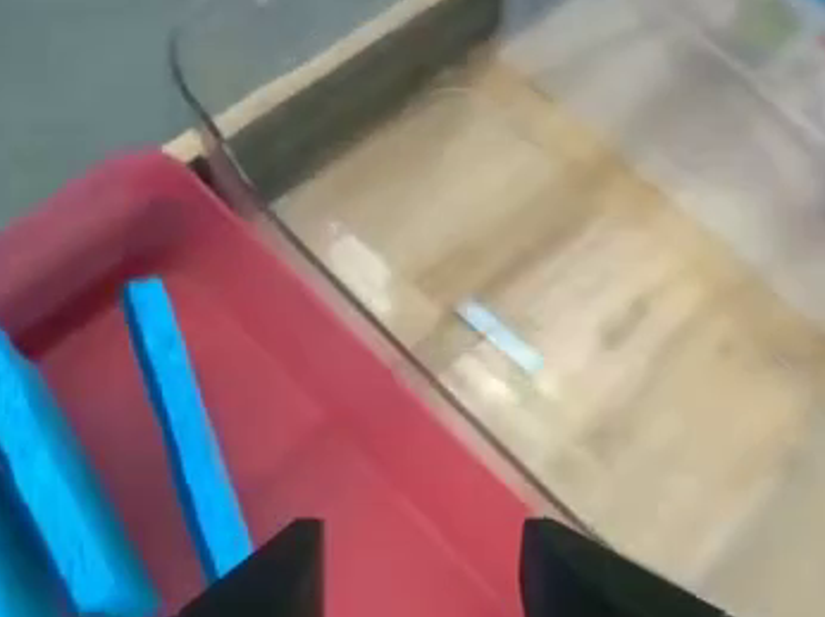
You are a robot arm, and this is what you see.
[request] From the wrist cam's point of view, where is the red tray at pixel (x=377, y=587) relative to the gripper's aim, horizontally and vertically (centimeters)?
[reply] Left by 0.3 centimeters, down by 9.6 centimeters
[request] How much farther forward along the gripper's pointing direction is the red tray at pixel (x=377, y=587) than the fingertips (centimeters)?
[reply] 14.7 centimeters
